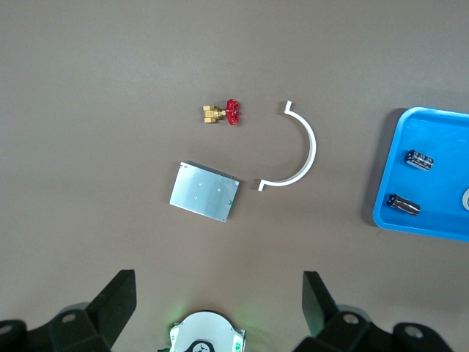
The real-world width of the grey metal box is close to 12.8 cm.
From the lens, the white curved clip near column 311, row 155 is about 59.6 cm away.
